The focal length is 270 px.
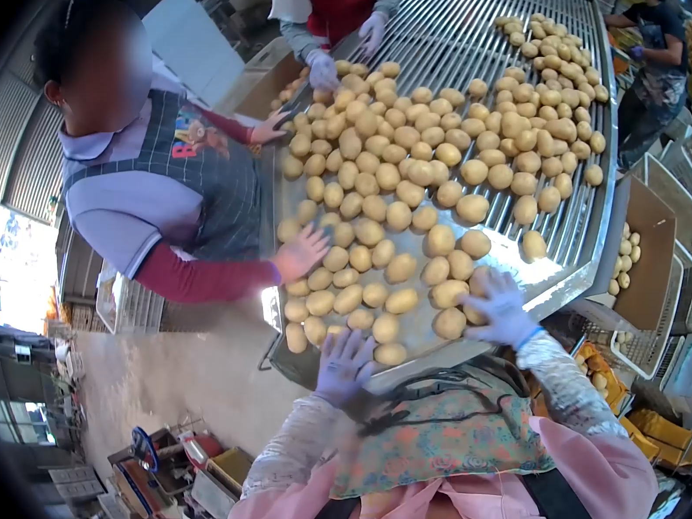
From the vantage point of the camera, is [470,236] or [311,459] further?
[470,236]

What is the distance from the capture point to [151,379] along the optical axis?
1676mm

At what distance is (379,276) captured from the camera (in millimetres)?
645

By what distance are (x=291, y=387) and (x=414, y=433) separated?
128.9 cm

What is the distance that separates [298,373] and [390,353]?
36.0cm

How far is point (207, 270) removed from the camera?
1.532ft

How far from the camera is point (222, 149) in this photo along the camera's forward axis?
0.523 m

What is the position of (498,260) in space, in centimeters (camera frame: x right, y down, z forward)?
(34.9, 0.5, 55.0)

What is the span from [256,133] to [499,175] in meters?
0.679

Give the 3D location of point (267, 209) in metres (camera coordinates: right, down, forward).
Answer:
(-0.218, -0.135, 0.713)

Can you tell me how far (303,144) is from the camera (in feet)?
2.262

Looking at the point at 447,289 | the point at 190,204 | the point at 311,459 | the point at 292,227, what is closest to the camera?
the point at 311,459

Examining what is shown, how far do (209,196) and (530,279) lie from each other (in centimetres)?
72.8

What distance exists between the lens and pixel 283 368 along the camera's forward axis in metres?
0.784

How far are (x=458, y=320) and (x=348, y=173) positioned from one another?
0.437 m

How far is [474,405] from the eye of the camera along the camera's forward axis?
299 mm

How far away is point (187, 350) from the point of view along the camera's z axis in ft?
5.123

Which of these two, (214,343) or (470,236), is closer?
(470,236)

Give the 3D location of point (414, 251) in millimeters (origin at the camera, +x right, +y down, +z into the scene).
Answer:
(157, -17, 607)

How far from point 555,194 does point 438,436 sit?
1.829 feet

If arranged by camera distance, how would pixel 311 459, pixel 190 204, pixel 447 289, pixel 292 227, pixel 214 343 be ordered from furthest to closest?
pixel 214 343, pixel 292 227, pixel 447 289, pixel 190 204, pixel 311 459

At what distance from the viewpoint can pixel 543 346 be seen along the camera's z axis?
348 mm

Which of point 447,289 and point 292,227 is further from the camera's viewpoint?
point 292,227
